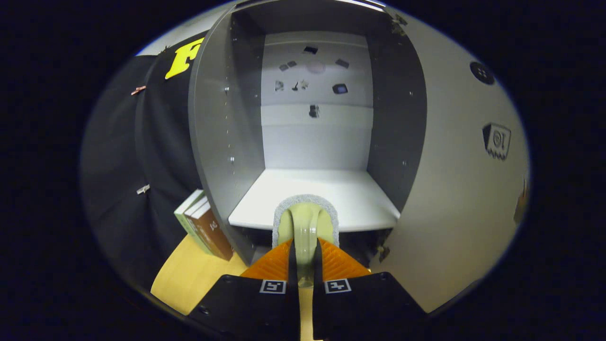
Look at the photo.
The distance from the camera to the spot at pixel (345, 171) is 48 cm.
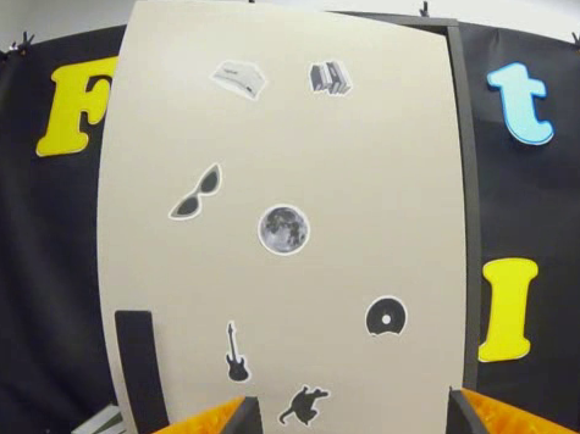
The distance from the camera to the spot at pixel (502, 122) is 83 cm.
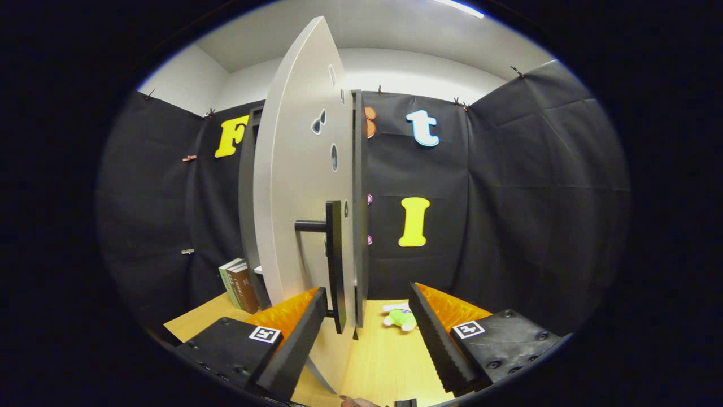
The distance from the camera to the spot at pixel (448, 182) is 91 cm.
